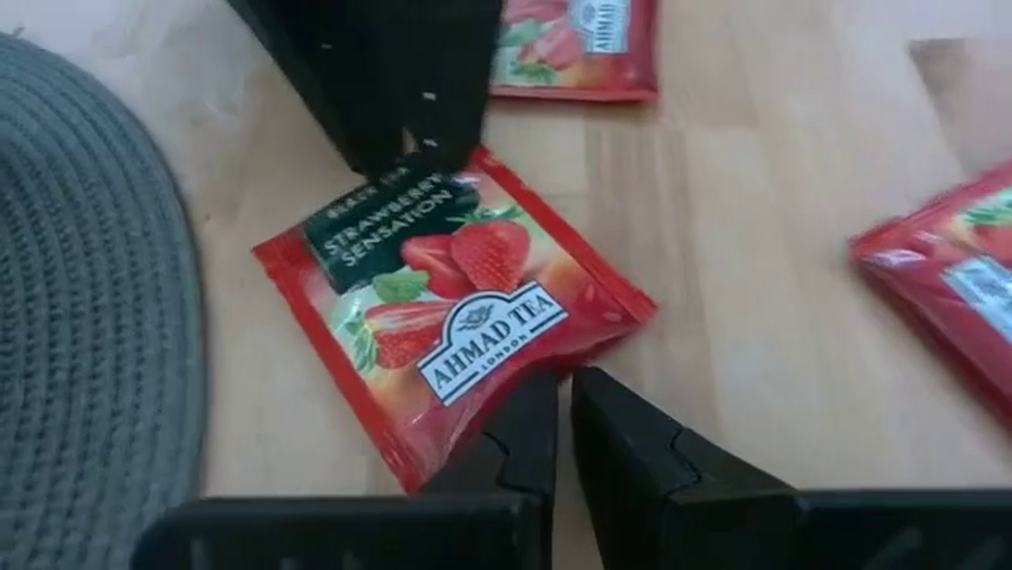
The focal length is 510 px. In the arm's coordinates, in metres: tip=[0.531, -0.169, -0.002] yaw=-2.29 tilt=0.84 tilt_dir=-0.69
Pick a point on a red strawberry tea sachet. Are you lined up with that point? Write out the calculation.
Red strawberry tea sachet: pixel (451, 309)
Spot straight below the gripper: (557, 378)
Gap right in the picture ~ -0.022 m
Gap up in the picture ~ 0.014 m
Picture right, in the arm's axes = (cos(yaw), sin(yaw)) = (cos(-2.29), sin(-2.29)) = (-0.659, -0.752)
Picture up, in the arm's axes = (-sin(yaw), cos(yaw)) = (0.752, -0.659)
Move = gap right * picture right + gap up * picture up = -0.022 * (-0.659, -0.752) + 0.014 * (0.752, -0.659) = (0.025, 0.007) m
Target = tip + move = (0.531, -0.169) + (0.025, 0.007) = (0.556, -0.162) m
Distance to move = sqrt(0.025**2 + 0.007**2) = 0.026 m
Lined up (within 0.02 m)? 0.026 >= 0.02, so no
